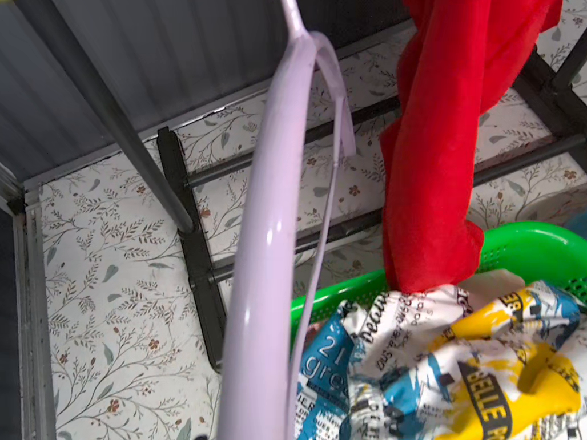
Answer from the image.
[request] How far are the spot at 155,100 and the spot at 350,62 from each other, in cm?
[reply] 34.9 centimetres.
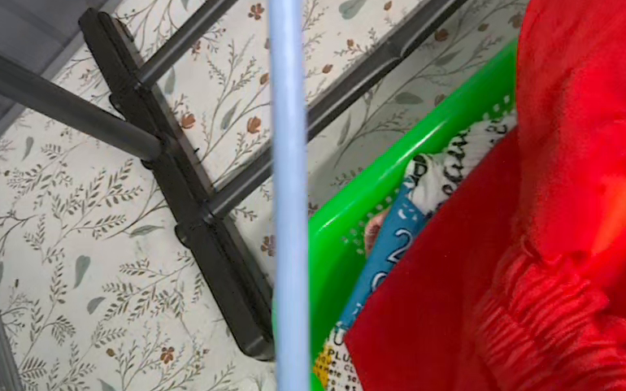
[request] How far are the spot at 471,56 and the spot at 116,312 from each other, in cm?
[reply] 36.8 centimetres.
